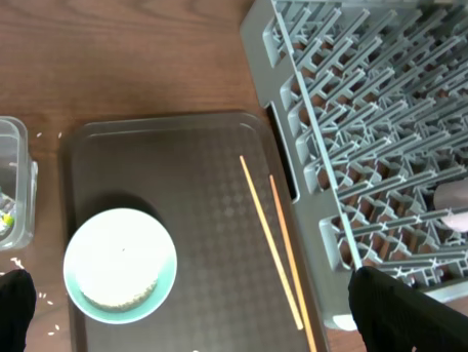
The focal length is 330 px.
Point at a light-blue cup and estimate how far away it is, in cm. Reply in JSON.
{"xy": [134, 314], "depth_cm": 35.2}
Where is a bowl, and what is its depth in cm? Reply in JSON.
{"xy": [119, 218], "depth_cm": 37.9}
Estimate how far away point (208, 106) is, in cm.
50.0
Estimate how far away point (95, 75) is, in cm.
47.6
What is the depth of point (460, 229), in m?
0.487
